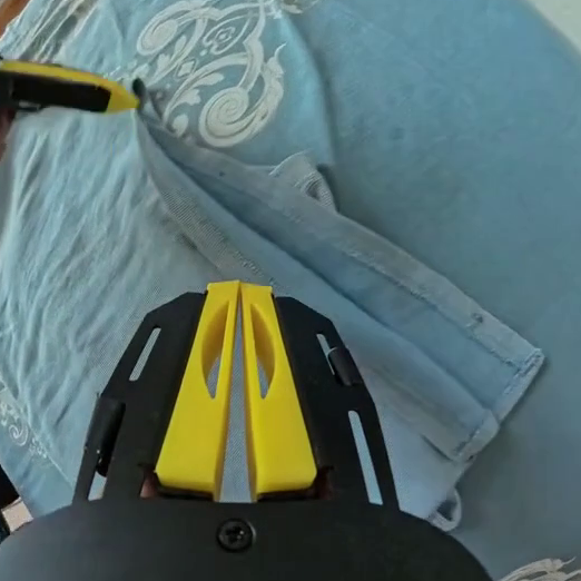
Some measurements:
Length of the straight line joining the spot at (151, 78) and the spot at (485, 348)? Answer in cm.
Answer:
51.8 centimetres.
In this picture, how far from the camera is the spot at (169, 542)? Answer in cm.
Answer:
4.0 centimetres.
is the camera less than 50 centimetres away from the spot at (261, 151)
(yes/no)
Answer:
Yes.
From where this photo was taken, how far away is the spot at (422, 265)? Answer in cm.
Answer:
28.2 centimetres.
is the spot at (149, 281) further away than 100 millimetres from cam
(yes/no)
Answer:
Yes.
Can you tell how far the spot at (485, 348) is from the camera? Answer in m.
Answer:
0.267 metres.
